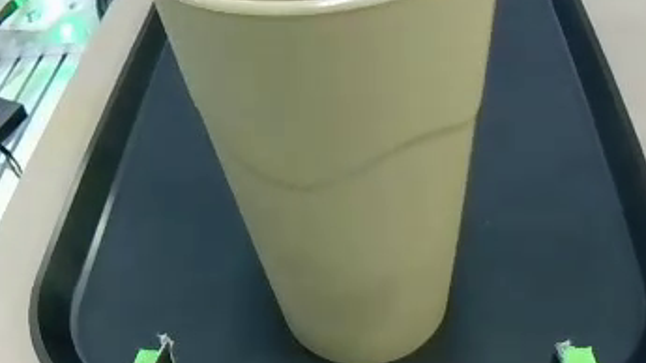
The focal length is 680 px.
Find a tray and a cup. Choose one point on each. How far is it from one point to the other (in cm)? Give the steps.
Tray: at (566, 255), depth ≈ 26.9 cm
Cup: at (309, 90), depth ≈ 13.7 cm
Difference in the image plane ≈ 11.1 cm
Depth difference = 26.9 - 13.7 = 13.2 cm
Straight-line distance = √(difference in the image plane² + depth difference²) = √(11.1² + 13.2²) = 17.2 cm
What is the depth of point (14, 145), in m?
0.571
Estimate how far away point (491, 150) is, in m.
0.315
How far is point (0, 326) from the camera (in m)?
0.267
